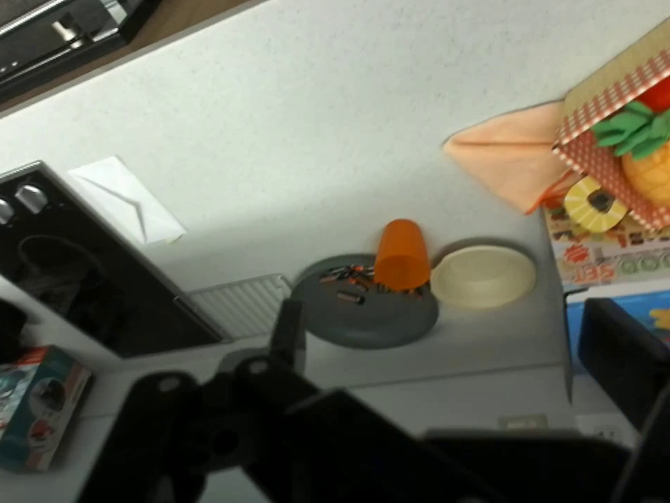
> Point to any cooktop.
(66, 259)
